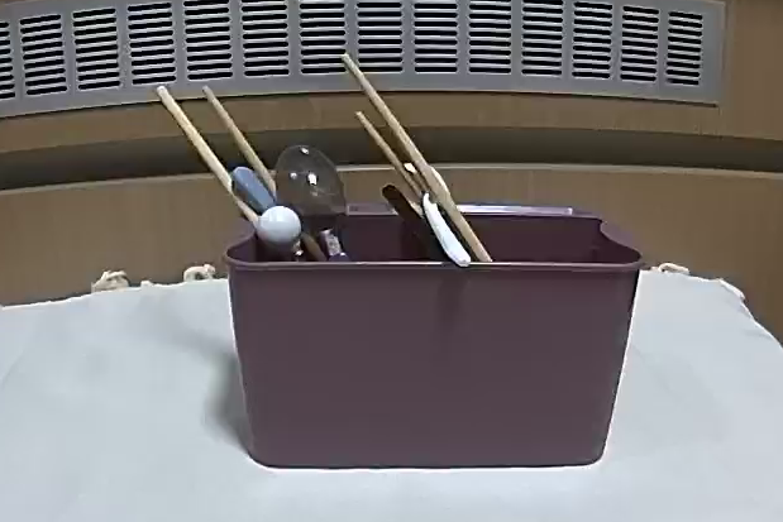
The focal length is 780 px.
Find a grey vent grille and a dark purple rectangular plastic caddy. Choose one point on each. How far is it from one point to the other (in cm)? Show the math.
Grey vent grille: pixel (248, 37), depth ~ 47.9 cm
Dark purple rectangular plastic caddy: pixel (388, 355), depth ~ 34.3 cm
Gap across the image ~ 22.2 cm
Depth gap = 47.9 - 34.3 = 13.6 cm
Total distance = sqrt(gap across the image**2 + depth gap**2) = sqrt(22.2**2 + 13.6**2) = 26.0 cm
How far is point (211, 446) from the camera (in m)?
0.390
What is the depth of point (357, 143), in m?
0.521
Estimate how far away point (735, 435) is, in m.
0.380
